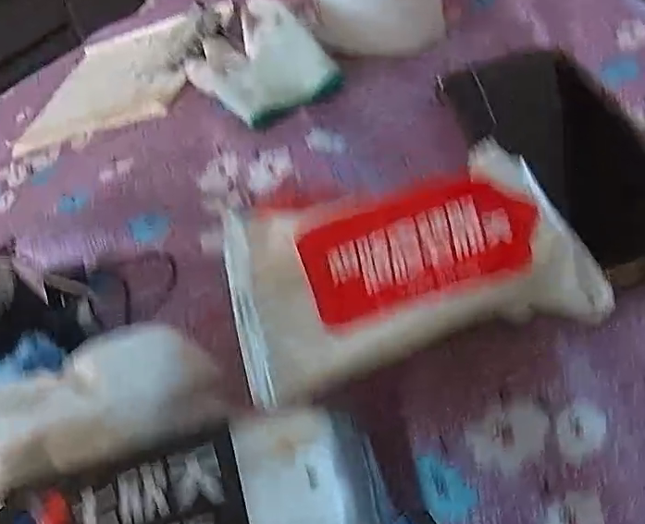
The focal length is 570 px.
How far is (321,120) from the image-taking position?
11.92 inches

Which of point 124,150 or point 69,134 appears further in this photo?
point 69,134

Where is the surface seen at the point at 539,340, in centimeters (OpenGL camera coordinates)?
(7.6, -2.4, -18.5)

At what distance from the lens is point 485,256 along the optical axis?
0.170m

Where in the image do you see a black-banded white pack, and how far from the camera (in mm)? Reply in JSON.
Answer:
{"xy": [213, 521], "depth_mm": 130}

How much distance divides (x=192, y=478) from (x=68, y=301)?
14.7cm

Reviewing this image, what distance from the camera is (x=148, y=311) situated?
0.255m

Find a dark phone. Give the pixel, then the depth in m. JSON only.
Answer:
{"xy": [583, 152], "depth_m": 0.229}

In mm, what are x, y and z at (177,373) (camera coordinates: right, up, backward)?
(-46, -35, -173)

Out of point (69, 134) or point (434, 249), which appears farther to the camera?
point (69, 134)

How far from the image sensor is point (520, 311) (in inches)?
7.30

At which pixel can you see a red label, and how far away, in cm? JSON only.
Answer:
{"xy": [407, 272], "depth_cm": 17.2}

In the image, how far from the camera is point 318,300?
17.2 centimetres

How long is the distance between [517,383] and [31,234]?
1.039 feet

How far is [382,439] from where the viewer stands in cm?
17.7

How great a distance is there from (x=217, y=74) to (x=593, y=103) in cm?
24.0

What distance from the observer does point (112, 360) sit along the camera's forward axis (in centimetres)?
16.9

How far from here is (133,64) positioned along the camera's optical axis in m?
0.483

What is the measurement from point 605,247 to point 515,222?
5.0 centimetres

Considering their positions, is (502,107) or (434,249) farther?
(502,107)
